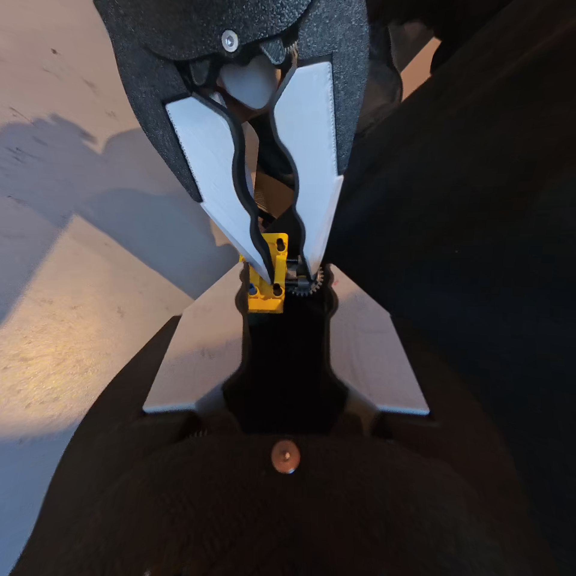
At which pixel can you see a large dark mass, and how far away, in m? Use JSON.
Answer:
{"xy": [467, 218], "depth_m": 0.117}

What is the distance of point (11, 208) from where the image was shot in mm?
120

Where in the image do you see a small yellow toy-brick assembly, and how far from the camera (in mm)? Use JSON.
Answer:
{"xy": [266, 299], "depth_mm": 154}

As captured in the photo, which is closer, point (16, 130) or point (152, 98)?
point (152, 98)

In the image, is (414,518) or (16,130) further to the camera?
(16,130)

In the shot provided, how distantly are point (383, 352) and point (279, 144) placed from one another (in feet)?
0.307

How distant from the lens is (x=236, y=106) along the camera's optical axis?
0.133 meters

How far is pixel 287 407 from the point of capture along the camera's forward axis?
0.163 m

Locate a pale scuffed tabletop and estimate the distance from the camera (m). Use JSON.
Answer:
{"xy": [62, 311], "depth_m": 0.118}

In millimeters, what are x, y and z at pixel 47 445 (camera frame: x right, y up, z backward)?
(-98, -64, -99)

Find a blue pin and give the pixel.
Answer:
(251, 288)

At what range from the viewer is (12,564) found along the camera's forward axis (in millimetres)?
83

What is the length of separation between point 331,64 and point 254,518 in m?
0.133

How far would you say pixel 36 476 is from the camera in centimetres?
9.4

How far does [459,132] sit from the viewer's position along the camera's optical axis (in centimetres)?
13.7

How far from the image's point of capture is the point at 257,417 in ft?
0.504

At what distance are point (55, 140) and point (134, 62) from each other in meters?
0.099

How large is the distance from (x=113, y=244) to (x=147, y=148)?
9.7cm

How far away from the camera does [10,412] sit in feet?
0.314

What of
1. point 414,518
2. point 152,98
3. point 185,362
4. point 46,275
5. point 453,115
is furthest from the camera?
point 453,115

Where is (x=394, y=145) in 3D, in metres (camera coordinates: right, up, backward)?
(0.074, 0.099, -0.168)
